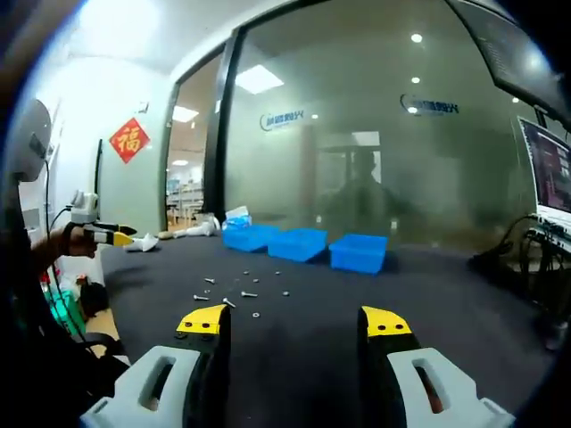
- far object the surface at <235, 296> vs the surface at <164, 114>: the surface at <164, 114>
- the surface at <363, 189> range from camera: 653 millimetres
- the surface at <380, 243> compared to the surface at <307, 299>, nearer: the surface at <307, 299>
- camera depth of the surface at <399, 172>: 577 millimetres
